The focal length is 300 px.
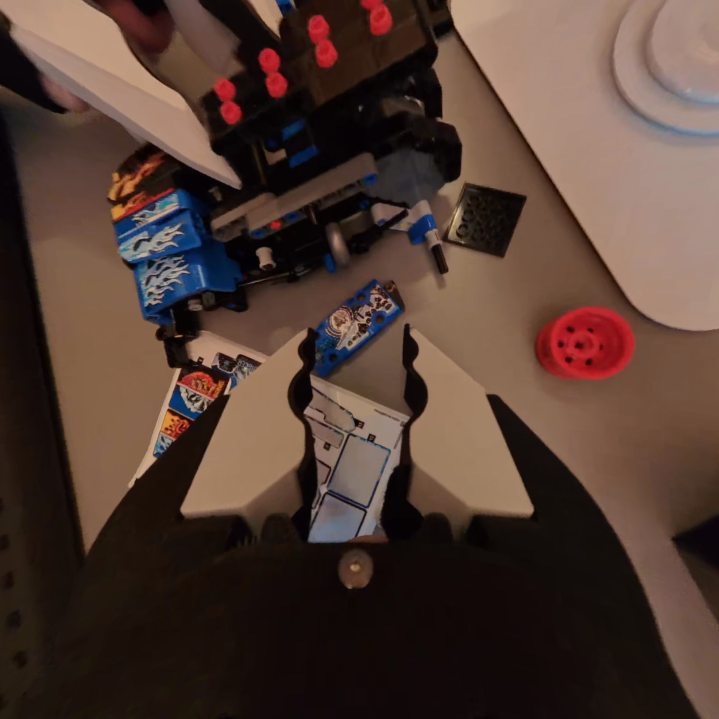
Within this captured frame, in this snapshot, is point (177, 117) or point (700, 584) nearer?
point (177, 117)

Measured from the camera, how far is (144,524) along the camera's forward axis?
5.9 centimetres

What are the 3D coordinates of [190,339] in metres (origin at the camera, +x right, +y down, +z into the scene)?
(-0.102, -0.012, 0.182)

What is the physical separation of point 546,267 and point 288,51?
0.137m

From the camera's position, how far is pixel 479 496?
0.212 feet

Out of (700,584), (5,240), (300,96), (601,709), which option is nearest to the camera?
(601,709)

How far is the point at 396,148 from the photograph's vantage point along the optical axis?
10.9cm

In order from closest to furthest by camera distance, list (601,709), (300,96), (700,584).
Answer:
1. (601,709)
2. (300,96)
3. (700,584)

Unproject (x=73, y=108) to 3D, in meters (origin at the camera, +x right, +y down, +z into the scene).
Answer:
(-0.120, -0.105, 0.126)

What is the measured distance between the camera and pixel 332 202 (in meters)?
0.117

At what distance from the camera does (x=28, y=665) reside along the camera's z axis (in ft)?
0.559

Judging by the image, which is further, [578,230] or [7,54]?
[578,230]

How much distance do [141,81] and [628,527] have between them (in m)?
0.253

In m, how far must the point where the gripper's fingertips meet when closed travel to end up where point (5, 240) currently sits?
0.259

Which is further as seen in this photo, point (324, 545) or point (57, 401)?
point (57, 401)

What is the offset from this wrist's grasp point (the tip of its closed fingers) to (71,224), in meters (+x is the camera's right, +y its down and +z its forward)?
(-0.203, -0.080, 0.060)

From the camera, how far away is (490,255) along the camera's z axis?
156mm

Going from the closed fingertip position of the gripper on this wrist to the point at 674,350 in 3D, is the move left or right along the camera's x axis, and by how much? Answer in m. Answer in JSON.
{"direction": "right", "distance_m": 0.142}

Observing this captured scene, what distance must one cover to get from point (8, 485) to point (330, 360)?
0.210 metres

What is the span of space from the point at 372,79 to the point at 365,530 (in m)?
0.183

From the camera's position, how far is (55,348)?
20.7cm

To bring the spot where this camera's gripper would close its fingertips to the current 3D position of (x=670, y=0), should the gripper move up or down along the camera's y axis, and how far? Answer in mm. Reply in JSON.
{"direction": "up", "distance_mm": 145}

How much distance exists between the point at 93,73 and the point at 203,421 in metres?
0.111

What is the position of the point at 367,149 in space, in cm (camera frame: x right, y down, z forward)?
(0.3, -7.4, 10.7)

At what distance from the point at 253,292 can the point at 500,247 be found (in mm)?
140

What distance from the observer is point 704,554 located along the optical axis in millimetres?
117

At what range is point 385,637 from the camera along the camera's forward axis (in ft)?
0.138
